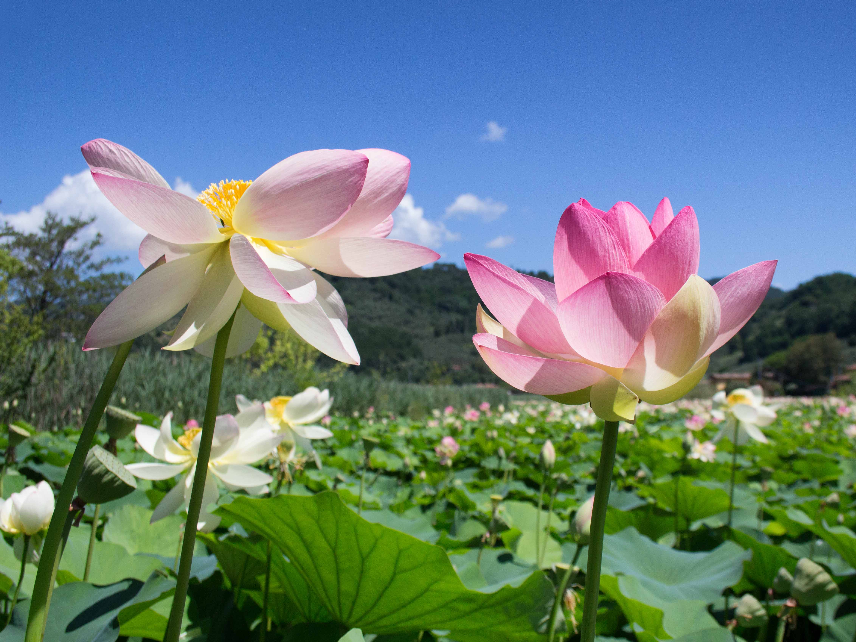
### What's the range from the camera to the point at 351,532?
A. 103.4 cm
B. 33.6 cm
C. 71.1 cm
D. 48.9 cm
C

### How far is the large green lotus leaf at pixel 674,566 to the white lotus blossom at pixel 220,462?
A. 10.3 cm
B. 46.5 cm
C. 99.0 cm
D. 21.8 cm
C

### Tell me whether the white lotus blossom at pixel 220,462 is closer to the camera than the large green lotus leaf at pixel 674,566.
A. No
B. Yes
B

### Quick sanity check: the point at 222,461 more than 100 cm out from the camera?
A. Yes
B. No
B

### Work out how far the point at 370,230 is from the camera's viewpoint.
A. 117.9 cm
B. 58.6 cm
B

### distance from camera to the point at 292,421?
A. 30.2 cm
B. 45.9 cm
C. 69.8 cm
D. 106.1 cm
D

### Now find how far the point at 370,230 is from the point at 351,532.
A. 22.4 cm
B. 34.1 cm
B

